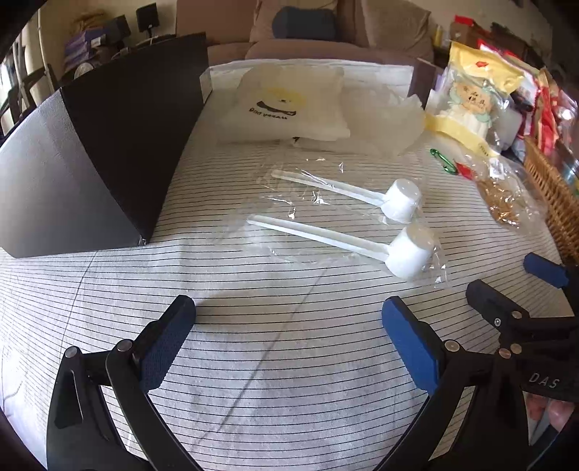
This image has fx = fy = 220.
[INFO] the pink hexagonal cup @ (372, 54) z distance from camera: Not in this picture.
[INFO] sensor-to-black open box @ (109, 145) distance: 82 mm.
